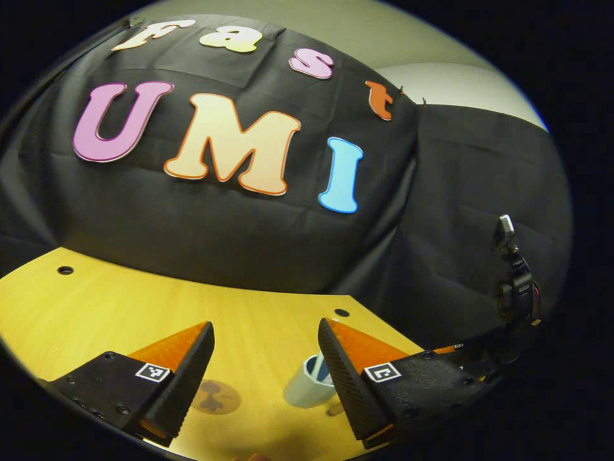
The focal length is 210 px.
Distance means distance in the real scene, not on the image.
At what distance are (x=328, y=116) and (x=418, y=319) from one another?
93.0cm

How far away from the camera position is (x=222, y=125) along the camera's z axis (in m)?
0.47

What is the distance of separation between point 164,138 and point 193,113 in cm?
11.6

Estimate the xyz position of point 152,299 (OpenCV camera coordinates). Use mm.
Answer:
(-342, 180, 340)

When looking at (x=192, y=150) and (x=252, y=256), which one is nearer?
(x=192, y=150)

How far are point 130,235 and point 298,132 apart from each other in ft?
2.04

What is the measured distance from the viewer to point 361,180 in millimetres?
739

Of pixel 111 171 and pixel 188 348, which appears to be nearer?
pixel 188 348

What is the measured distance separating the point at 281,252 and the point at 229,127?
18.12 inches

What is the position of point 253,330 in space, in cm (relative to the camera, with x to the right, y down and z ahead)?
(-10.9, 24.9, 39.0)

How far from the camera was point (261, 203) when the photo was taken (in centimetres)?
57.6

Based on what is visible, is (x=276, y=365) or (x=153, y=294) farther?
(x=153, y=294)

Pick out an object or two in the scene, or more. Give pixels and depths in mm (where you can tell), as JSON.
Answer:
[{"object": "cup", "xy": [307, 387], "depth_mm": 200}, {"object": "coaster", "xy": [216, 397]}]

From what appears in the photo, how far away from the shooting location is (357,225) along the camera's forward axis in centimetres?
76.0

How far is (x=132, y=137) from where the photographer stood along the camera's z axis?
33.5 cm

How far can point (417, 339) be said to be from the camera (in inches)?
24.72

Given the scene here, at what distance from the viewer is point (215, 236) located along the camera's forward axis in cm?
53.0

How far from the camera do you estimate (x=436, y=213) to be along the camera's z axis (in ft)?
2.35
